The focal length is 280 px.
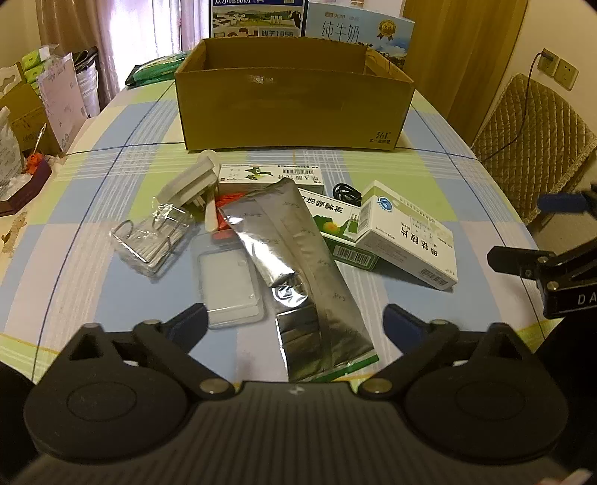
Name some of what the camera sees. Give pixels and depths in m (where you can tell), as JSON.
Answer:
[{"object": "silver foil pouch", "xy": [298, 269], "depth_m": 0.206}, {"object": "clear plastic case", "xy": [229, 280]}, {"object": "desk", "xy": [93, 157], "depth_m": 0.367}]

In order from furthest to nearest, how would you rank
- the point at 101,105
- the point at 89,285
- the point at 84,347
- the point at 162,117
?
the point at 101,105 → the point at 162,117 → the point at 89,285 → the point at 84,347

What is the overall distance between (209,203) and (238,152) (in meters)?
0.130

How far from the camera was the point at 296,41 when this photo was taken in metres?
0.436

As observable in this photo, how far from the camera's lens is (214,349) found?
0.709 ft

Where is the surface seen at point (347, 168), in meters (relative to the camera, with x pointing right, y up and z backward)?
(0.074, 0.102, -0.392)

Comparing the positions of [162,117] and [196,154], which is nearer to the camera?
[196,154]

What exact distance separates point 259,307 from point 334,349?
8.0 centimetres

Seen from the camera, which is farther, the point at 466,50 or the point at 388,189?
the point at 466,50

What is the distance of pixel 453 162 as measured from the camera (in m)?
0.445

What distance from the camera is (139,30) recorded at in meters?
1.017

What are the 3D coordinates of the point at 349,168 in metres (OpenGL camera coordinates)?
(0.077, 0.103, -0.393)

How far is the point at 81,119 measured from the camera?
3.304 ft

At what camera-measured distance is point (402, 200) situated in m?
0.273

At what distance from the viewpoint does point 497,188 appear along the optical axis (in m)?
0.415

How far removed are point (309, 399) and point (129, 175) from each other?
1.315ft

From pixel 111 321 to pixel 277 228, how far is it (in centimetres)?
18.4

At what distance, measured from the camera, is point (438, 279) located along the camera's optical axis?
9.94 inches
